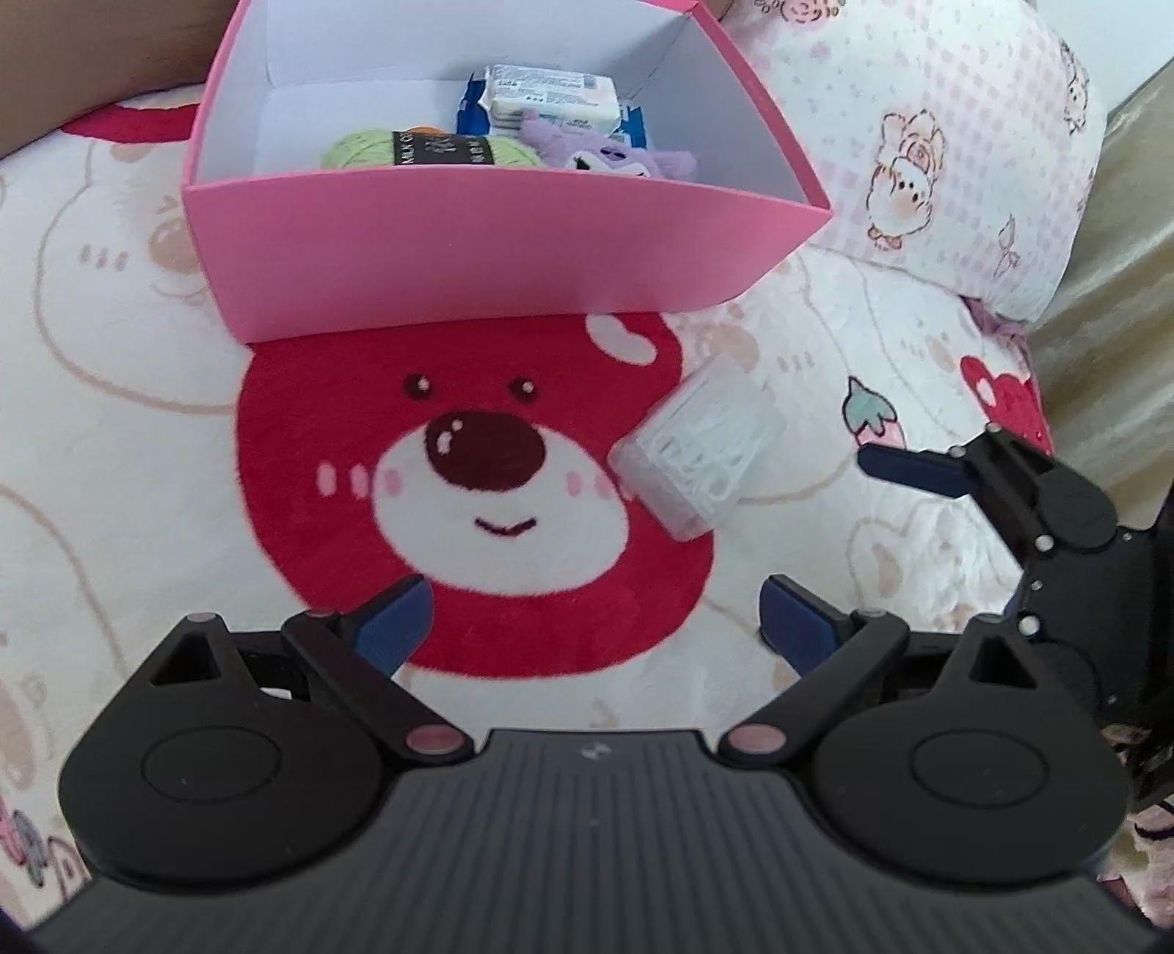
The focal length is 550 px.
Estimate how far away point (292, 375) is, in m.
0.22
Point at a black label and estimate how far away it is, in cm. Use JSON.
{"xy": [412, 151], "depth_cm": 19.2}
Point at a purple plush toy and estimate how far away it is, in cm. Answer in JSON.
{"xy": [610, 155], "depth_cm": 27.2}
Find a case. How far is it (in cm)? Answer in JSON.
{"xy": [698, 459], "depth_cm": 25.6}
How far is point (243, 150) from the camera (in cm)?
20.3
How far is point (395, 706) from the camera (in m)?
0.07
